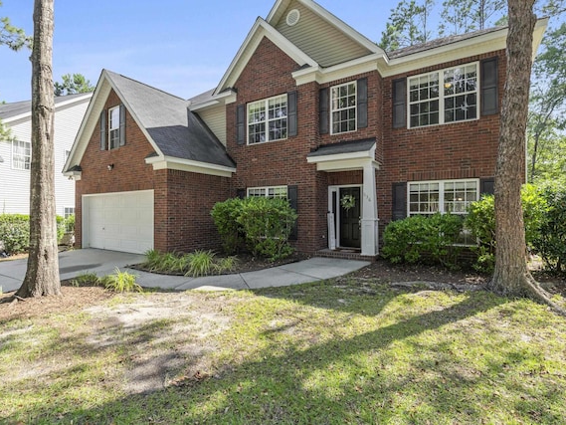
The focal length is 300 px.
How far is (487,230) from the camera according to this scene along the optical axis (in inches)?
258

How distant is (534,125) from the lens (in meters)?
19.2

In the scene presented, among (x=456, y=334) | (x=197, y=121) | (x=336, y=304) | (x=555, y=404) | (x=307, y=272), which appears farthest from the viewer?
(x=197, y=121)

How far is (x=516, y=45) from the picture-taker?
5224mm

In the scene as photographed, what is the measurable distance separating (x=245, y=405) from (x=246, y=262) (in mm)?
6728

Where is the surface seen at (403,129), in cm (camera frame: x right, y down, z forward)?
(377, -258, 927)

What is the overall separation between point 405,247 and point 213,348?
19.2 ft

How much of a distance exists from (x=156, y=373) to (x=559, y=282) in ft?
25.4

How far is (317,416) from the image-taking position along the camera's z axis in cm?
242

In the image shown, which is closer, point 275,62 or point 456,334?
point 456,334

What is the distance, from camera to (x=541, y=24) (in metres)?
7.49

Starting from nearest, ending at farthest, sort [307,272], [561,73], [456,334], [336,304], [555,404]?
[555,404] → [456,334] → [336,304] → [307,272] → [561,73]

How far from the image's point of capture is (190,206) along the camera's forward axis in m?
10.7

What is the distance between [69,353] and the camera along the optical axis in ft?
11.8

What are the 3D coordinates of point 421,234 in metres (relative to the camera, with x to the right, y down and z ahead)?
(3.49, 0.55, 7.46)

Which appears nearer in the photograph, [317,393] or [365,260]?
[317,393]

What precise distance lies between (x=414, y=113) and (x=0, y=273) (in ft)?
41.5

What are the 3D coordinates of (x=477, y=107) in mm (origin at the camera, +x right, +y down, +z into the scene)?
(5385, -2882, 8097)

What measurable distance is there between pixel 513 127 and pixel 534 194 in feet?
6.38

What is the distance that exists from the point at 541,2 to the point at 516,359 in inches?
868

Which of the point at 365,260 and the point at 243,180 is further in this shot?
the point at 243,180

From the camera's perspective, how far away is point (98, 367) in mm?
3259

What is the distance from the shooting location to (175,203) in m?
10.2
